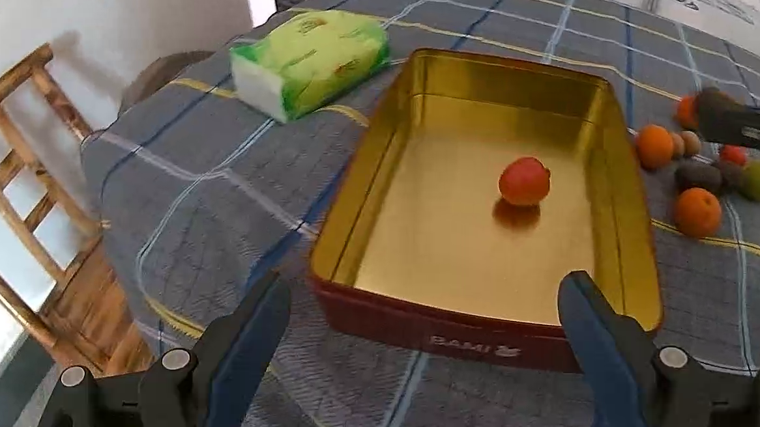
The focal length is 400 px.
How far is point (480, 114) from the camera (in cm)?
34.9
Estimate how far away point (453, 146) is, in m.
0.318
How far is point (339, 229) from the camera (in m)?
0.216
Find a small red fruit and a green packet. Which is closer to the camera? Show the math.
Small red fruit: pixel (523, 180), depth ≈ 25.8 cm
Green packet: pixel (309, 60), depth ≈ 32.4 cm
Comparison: 25.8 < 32.4
Closer to the camera: small red fruit
